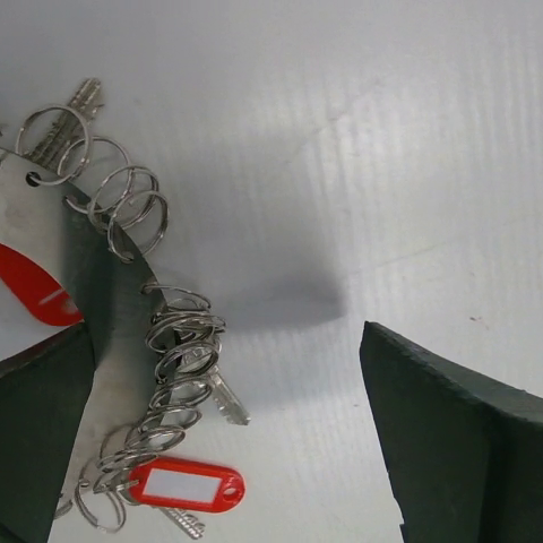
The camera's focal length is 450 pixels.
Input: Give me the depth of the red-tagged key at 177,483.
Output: Approximately 178 mm
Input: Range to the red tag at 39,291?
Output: Approximately 140 mm
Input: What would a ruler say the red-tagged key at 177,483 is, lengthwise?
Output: Approximately 48 mm
